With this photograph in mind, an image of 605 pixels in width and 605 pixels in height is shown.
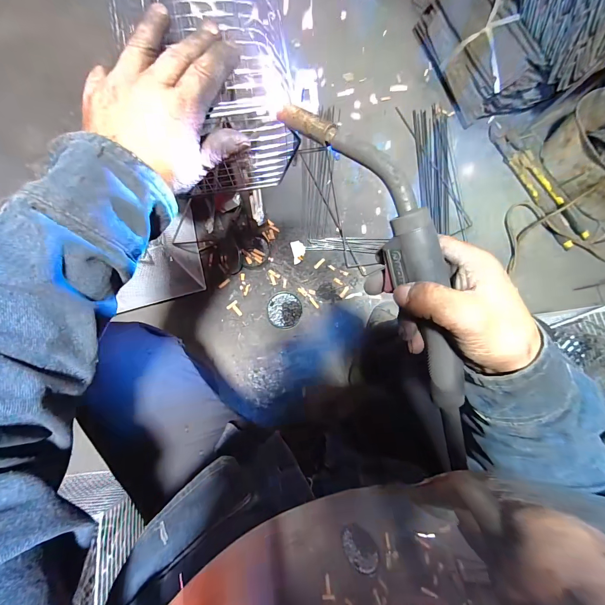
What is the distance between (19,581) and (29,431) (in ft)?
0.245

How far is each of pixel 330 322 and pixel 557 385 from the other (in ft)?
2.010

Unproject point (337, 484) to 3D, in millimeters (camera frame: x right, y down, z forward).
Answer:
(32, 167, 277)

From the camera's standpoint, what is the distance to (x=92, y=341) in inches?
8.11

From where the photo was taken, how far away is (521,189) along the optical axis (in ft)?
2.981

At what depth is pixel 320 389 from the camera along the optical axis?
0.787 m

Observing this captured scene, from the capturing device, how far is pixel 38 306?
17.9 centimetres

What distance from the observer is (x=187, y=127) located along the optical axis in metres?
0.217

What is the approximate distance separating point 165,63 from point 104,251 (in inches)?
5.42

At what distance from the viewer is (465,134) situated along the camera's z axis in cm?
91.3

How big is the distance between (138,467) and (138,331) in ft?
0.544

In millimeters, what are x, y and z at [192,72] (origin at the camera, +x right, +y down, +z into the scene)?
(-79, -164, 215)

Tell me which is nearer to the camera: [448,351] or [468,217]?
[448,351]

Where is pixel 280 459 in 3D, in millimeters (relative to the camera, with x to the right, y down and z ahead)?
(-21, 151, 291)

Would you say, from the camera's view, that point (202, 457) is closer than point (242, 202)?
Yes

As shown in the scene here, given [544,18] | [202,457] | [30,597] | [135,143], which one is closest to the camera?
[30,597]

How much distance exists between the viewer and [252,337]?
2.682 feet

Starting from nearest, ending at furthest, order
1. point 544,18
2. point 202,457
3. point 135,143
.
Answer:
point 135,143 → point 202,457 → point 544,18

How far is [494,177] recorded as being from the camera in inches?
34.34

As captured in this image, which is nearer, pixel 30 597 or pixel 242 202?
pixel 30 597

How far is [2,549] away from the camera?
137 millimetres

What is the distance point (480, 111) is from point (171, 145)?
0.985 meters

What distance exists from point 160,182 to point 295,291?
0.623 metres
